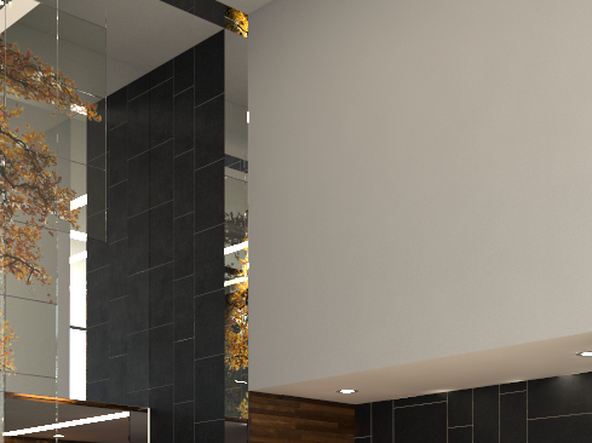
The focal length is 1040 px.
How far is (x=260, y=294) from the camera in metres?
8.79

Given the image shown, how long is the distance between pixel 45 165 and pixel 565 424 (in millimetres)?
4405

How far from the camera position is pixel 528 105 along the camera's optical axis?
7340 millimetres

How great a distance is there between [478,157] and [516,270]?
86 cm

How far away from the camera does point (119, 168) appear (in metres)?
9.99

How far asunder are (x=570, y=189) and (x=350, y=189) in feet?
6.14

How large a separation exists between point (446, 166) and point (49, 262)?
2.98 metres

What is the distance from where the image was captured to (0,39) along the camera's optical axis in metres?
8.29

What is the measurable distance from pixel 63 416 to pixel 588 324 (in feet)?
18.1

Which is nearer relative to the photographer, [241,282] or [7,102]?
[7,102]

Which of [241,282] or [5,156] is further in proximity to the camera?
[241,282]

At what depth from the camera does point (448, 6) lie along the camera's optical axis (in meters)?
8.02

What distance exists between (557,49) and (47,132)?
3688mm

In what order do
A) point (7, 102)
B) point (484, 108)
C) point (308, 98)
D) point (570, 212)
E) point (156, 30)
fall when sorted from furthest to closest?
1. point (156, 30)
2. point (308, 98)
3. point (7, 102)
4. point (484, 108)
5. point (570, 212)

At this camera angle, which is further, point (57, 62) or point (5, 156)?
point (57, 62)

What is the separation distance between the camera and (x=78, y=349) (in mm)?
9183

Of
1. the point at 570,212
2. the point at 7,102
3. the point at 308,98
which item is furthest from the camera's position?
the point at 308,98

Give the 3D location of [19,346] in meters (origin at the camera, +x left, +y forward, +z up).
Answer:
(2.04, 7.73, -0.88)

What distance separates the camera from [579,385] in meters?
8.00

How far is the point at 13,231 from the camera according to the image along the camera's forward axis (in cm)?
795

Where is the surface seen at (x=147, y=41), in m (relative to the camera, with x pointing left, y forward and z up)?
(1.32, 9.98, 1.51)

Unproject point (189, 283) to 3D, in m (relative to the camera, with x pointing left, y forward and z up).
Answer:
(0.94, 9.49, -0.53)

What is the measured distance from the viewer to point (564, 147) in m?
7.06
